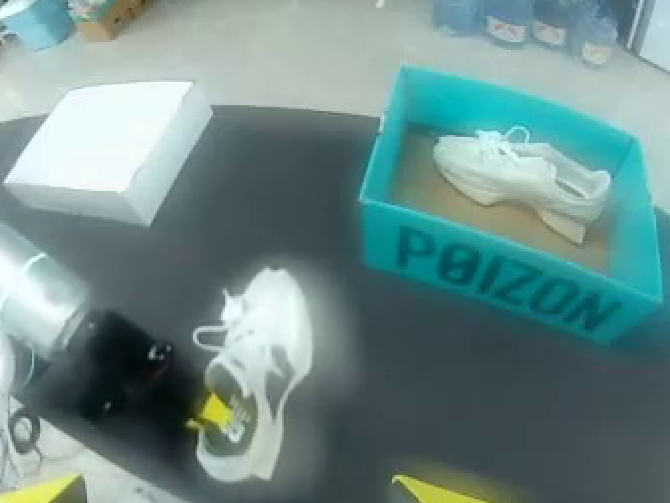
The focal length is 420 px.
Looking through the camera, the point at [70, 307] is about 36 centimetres away.
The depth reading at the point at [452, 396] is 52 centimetres.
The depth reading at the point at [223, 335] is 58 centimetres.
